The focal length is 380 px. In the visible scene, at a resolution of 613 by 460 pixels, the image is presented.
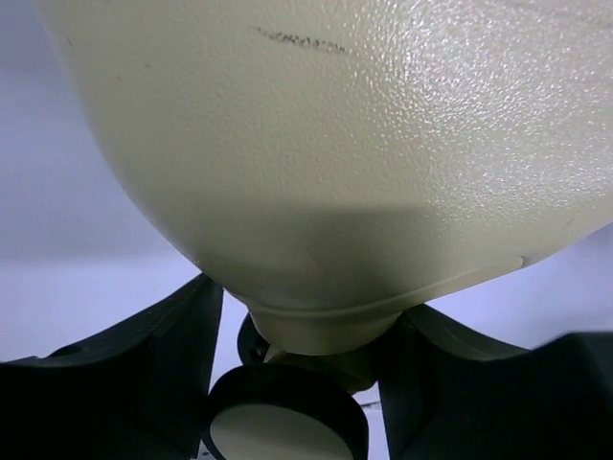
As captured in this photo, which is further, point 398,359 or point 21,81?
point 21,81

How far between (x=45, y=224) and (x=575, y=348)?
0.989ft

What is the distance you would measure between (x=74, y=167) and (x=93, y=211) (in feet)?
0.10

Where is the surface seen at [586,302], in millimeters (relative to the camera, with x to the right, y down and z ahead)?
(345, 90, 464)

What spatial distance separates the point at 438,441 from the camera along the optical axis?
0.230ft

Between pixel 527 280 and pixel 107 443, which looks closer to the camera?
pixel 107 443

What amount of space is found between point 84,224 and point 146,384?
0.744ft

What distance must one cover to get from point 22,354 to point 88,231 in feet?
0.38

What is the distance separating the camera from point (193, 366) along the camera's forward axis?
0.11 metres

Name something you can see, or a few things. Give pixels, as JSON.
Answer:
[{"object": "black wheel", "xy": [282, 423]}, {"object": "shell", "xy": [336, 143]}]

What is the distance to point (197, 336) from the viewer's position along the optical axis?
0.11 metres

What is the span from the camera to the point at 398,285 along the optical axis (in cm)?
8.8

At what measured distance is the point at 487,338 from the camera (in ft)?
0.26

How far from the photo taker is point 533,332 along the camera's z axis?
0.46 metres

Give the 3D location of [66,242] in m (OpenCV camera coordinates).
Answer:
(-0.172, 0.009, 0.263)

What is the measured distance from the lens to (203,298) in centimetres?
11.7

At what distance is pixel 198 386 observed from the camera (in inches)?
4.31

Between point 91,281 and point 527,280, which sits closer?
point 91,281
